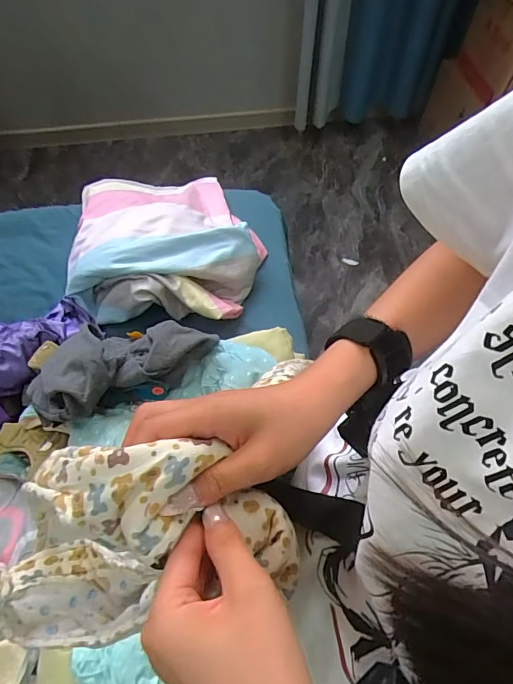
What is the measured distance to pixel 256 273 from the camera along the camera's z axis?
973mm

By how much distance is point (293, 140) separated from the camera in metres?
1.863

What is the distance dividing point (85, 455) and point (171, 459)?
54 mm

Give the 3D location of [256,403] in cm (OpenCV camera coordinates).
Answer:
(0.0, 3.6, 26.0)

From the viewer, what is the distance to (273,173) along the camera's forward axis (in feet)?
5.596

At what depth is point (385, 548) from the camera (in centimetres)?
24.0

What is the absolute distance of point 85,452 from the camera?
10.01 inches

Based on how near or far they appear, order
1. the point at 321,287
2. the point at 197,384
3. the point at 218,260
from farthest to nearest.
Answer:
1. the point at 321,287
2. the point at 218,260
3. the point at 197,384

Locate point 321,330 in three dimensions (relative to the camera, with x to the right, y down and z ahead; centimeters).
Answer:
(22.0, -3.8, 150.9)

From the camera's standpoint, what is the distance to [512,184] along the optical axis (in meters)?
0.235

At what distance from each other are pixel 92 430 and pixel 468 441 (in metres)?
0.567

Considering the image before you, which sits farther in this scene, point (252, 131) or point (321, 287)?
point (252, 131)

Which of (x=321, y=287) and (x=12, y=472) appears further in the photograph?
(x=321, y=287)

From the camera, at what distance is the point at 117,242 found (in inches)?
33.49

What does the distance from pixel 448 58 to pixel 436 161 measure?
1771 mm

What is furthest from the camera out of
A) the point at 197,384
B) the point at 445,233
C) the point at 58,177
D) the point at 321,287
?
the point at 58,177

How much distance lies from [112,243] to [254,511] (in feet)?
2.326

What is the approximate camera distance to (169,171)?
5.561ft

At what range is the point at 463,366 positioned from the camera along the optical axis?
19.8 centimetres

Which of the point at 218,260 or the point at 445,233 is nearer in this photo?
the point at 445,233

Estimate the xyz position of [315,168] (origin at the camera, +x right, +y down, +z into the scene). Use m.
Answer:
(0.243, -0.709, 1.813)

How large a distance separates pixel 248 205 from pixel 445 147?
0.808 m

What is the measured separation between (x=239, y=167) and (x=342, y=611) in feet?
5.695
